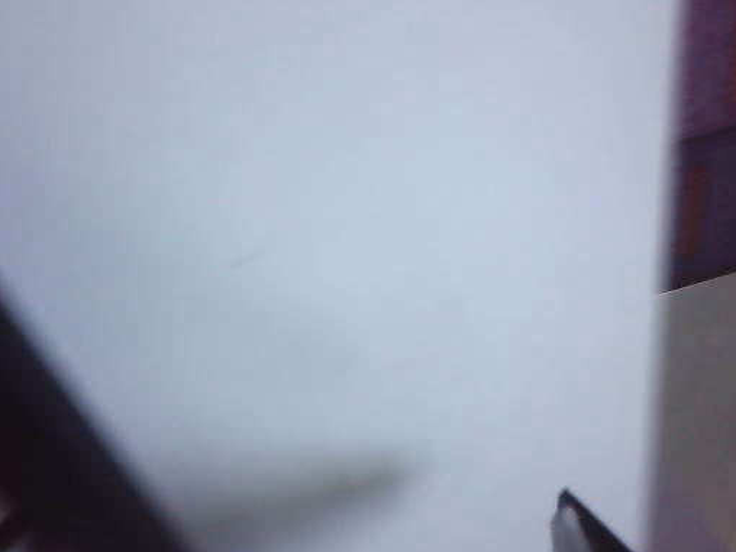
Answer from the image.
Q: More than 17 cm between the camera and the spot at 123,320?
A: no
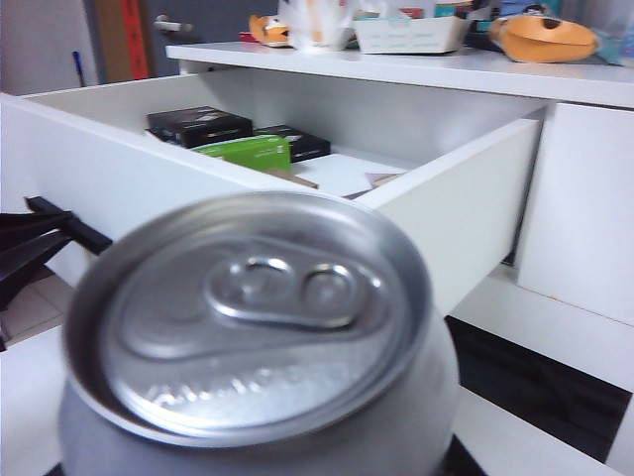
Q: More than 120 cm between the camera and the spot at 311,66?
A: no
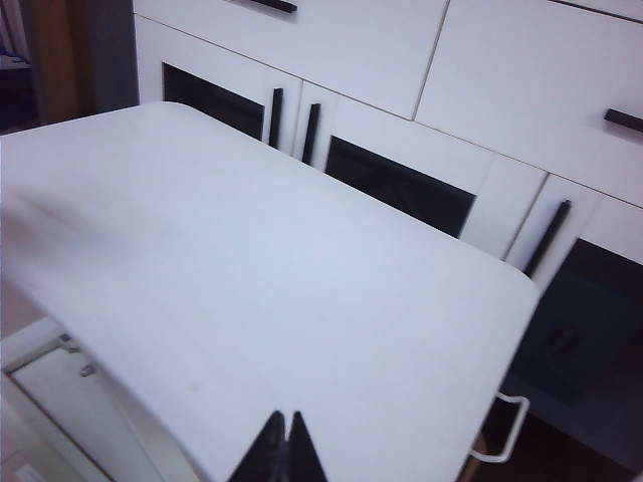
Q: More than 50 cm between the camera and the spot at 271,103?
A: yes
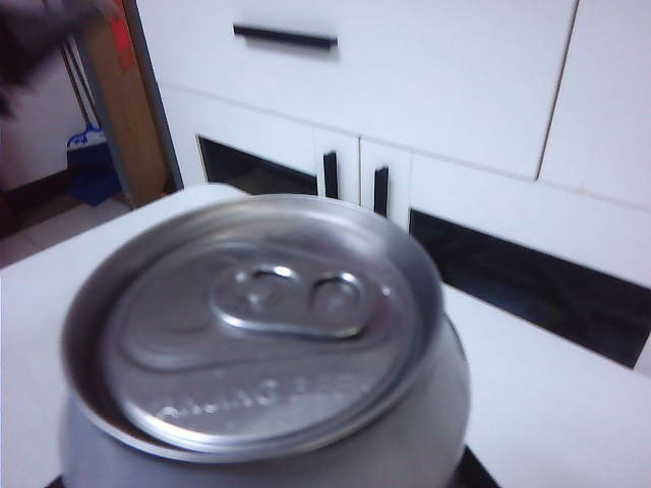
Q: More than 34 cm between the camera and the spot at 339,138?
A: yes
